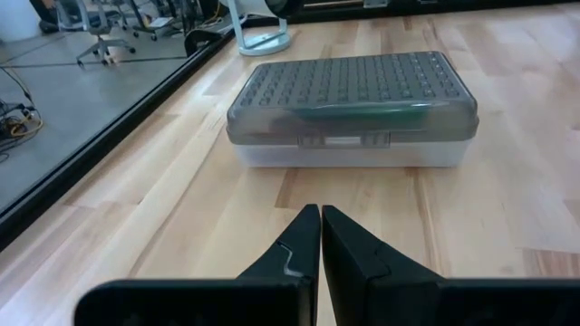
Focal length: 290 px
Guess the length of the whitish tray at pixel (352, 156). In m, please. Probably 0.189 m.
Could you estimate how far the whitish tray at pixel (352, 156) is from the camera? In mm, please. Somewhere near 242 mm.
